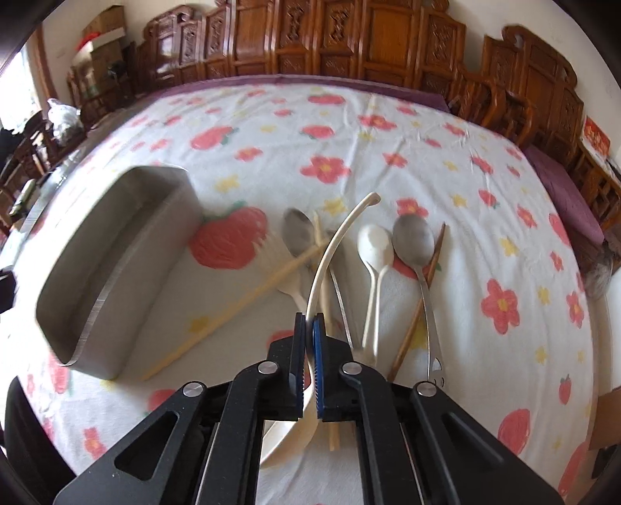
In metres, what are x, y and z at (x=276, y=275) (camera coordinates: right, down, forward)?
(-0.026, 0.011, 0.191)

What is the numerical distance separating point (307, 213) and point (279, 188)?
0.048 meters

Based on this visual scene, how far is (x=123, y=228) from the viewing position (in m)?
0.225

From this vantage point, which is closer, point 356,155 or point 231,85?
point 356,155

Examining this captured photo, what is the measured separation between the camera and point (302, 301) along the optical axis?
17.9cm

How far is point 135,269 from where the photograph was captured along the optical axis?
0.486ft

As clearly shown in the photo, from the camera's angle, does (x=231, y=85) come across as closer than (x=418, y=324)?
No

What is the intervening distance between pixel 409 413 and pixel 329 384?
0.098 feet

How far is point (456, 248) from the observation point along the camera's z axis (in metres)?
0.205

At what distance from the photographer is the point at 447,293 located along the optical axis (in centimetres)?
17.9

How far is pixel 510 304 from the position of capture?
16.9cm

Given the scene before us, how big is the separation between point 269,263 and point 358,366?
13.4cm

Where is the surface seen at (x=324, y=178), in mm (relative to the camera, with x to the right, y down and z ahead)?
(17, -94, 257)

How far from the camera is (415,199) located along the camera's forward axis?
0.240 m

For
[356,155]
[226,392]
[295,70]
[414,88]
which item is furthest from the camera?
[295,70]

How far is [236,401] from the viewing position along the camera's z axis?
6.0 cm

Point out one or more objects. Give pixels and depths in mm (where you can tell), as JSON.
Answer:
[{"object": "metal spoon", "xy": [413, 237], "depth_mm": 197}, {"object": "pale chopstick", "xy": [240, 303], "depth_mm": 178}, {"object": "steel tray", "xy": [116, 280], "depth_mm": 131}, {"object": "large white ladle spoon", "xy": [329, 253]}, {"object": "small white spoon", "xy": [374, 249], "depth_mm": 183}, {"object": "worktop", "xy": [387, 136], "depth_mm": 319}]

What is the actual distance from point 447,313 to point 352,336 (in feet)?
0.274
